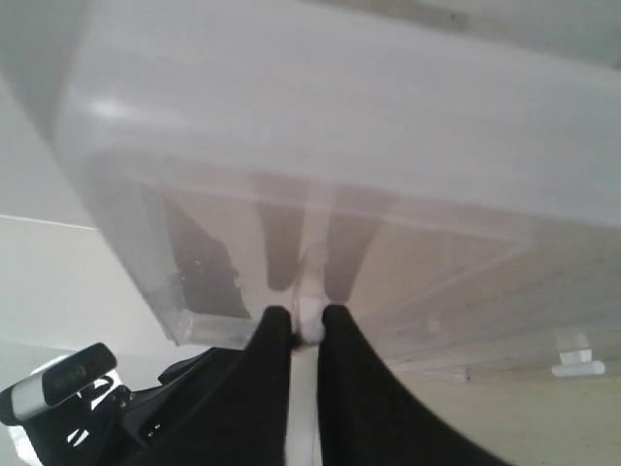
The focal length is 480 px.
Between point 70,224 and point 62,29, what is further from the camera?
point 70,224

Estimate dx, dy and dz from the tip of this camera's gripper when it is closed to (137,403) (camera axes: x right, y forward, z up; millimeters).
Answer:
(-102, 169, -82)

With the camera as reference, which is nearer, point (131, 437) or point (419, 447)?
point (419, 447)

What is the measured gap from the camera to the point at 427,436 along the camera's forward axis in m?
0.066

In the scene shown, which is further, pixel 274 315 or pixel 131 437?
pixel 131 437

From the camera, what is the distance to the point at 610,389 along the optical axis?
25.7cm

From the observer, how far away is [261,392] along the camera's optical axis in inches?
3.06

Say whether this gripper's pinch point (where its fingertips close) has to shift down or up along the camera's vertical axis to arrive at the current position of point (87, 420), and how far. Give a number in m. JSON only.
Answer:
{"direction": "down", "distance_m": 0.102}

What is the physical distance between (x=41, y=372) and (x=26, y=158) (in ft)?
1.614

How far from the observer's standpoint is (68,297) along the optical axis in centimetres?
89.1

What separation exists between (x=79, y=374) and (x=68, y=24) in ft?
1.008

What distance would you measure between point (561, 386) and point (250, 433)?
29.3 centimetres

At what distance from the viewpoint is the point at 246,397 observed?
76 millimetres

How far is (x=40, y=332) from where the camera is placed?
0.853 metres

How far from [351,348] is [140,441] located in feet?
0.769

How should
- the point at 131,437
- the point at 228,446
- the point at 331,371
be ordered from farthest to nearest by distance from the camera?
1. the point at 131,437
2. the point at 331,371
3. the point at 228,446

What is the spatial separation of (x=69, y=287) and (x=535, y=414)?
0.834 meters

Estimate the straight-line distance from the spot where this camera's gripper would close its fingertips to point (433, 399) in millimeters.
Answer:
391

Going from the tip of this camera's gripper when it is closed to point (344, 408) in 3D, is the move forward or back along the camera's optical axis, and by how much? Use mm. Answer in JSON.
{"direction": "back", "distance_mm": 46}

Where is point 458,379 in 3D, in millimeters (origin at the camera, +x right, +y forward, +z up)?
(129, 417, -144)

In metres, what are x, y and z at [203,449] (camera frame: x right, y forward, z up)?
(-0.013, 0.061, -0.030)

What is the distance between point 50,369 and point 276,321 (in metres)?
0.261

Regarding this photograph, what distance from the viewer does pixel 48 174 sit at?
2.421 feet

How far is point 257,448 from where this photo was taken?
0.203 feet

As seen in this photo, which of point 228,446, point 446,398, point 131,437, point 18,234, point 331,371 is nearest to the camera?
point 228,446

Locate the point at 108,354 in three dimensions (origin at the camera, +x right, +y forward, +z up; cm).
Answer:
(-14.3, 34.3, -10.1)

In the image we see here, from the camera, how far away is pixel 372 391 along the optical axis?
78 mm
